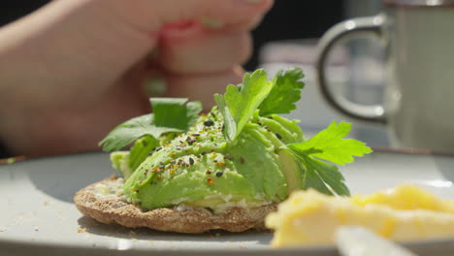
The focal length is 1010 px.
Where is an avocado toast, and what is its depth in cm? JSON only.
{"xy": [217, 159], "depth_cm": 39.0}
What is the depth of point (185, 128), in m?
0.43
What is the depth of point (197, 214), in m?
0.38
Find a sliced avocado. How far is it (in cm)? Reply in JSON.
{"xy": [218, 168], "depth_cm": 38.8}
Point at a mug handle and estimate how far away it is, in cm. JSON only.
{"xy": [322, 60], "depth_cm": 61.2}
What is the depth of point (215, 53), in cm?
60.8
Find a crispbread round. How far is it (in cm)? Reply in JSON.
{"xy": [167, 214], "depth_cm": 37.5}
